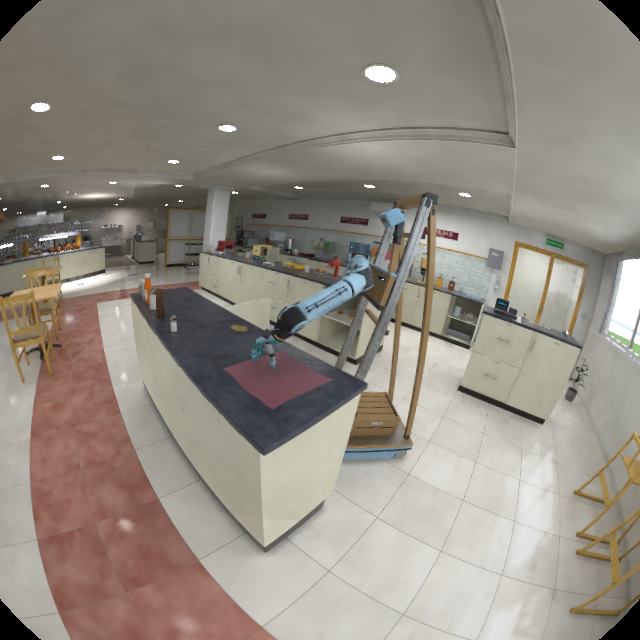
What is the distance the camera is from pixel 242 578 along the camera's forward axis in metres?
0.711

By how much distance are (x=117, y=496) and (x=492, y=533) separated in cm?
226.9

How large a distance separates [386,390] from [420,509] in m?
1.420

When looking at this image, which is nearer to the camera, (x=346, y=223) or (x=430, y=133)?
(x=430, y=133)

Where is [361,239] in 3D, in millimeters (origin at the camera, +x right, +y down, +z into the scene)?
(974, -1889, 5755)

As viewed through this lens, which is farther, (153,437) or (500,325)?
(500,325)

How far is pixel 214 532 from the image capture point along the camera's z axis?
924 mm

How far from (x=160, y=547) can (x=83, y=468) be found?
2.570 ft

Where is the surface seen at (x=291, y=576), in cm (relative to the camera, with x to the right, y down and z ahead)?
(-13.5, 121.2, 76.9)

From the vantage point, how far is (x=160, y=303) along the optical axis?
4.210 feet

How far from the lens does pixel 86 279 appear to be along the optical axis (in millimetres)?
5144

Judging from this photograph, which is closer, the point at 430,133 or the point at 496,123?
the point at 496,123

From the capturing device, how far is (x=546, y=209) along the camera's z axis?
2140mm

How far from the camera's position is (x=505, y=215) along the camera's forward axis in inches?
141.72

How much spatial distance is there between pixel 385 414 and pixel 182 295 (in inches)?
68.59

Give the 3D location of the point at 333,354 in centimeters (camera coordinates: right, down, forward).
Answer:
(17.0, 43.6, 320.9)

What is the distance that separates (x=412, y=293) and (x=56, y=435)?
521.7cm

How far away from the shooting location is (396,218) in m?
1.091

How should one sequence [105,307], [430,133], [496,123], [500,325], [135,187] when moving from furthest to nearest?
[135,187] > [105,307] > [500,325] > [430,133] > [496,123]

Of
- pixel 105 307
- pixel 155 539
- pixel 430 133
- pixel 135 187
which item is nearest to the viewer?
pixel 155 539

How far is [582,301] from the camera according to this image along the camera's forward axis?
2867 millimetres

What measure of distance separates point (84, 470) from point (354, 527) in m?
1.719

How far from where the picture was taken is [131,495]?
0.947 m
